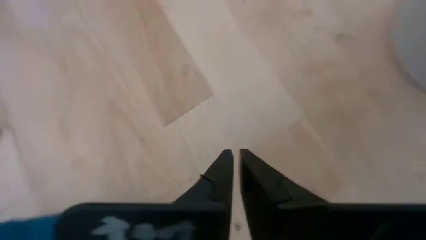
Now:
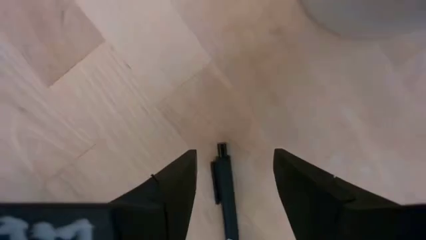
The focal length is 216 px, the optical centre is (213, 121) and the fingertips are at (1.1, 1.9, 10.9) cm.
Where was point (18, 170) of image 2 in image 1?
[130, 188]
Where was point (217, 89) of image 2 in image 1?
[307, 142]
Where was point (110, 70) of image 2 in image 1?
[213, 117]
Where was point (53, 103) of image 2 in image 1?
[166, 139]
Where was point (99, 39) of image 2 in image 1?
[209, 92]
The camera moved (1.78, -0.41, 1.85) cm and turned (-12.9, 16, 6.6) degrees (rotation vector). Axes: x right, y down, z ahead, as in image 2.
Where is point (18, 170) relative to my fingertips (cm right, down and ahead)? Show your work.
Match in image 1: (130, 188)
Lens distortion: small
Without the rotation = (130, 188) rotated by (12.9, -16, -6.6) degrees = (64, 157)
Parallax in x = 64 − 18 = 46 px
Pixels from centre = 64 − 213 = -149 px
Depth = (focal length × move right − pixels from centre × move ahead) ÷ parallax = (216 × 1.78 − (-149) × 1.85) ÷ 46 = (384.48 − (-275.65)) ÷ 46 = 660.13 ÷ 46 = 14.4 cm
Right of the camera ≈ -13.3 cm
Down from the camera ≈ 3.3 cm
Offset = (right, down, depth) − fingertips = (-13.3, 3.3, 14.4) − (1.1, 1.9, 10.9) = (-14.4, 1.4, 3.5) cm
If I closed now, would that point be between the fingertips? no
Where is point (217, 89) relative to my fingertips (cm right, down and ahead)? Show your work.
Match in image 1: (307, 142)
Lens distortion: small
Without the rotation = (307, 142) rotated by (12.9, -16, -6.6) degrees = (241, 86)
Parallax in x = 241 − 217 = 24 px
Pixels from centre = 241 − 213 = 28 px
Depth = (focal length × move right − pixels from centre × move ahead) ÷ parallax = (216 × 1.78 − 28 × 1.85) ÷ 24 = (384.48 − 51.8) ÷ 24 = 332.68 ÷ 24 = 13.9 cm
Right of the camera = (x − centre x) × depth ÷ focal length = (217 − 213) × 13.9 ÷ 216 = 0.3 cm
Down from the camera = (y − centre y) × depth ÷ focal length = (89 − 121) × 13.9 ÷ 216 = -2.1 cm
Offset = (right, down, depth) − fingertips = (0.3, -2.1, 13.9) − (1.1, 1.9, 10.9) = (-0.8, -4.0, 3.0) cm
If I closed now, would that point be between the fingertips? no
